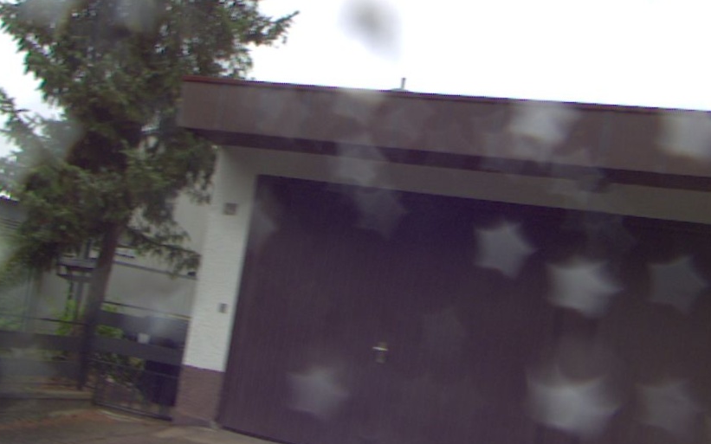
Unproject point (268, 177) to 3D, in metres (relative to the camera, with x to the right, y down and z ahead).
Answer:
(-0.79, -0.38, 7.89)

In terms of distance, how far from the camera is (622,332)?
6.57 metres

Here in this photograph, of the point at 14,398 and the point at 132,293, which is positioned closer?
the point at 14,398

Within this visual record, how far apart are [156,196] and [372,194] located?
201 centimetres

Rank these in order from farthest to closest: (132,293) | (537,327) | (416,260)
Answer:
1. (132,293)
2. (416,260)
3. (537,327)

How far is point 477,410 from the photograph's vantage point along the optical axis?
6.84 meters

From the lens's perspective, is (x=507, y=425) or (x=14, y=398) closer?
(x=507, y=425)

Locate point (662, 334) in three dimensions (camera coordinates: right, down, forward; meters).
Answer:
(2.34, 0.82, 6.45)

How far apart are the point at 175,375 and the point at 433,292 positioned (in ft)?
12.5

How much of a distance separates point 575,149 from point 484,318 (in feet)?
5.00

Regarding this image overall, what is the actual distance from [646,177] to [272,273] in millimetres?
3273

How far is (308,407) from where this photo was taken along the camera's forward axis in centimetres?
736

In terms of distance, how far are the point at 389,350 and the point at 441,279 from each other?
73 centimetres

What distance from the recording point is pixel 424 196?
7275 millimetres

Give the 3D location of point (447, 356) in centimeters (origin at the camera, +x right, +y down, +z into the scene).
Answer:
(77, 107, 704)

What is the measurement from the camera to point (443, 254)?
7.16 meters

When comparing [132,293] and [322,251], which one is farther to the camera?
[132,293]

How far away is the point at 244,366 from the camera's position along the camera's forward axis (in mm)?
7656

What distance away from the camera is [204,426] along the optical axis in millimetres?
7672

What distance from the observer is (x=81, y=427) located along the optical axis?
7.44 m

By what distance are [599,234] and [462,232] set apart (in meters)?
1.11

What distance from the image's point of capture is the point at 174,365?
8065 mm

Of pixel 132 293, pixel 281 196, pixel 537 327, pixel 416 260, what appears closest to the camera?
pixel 537 327
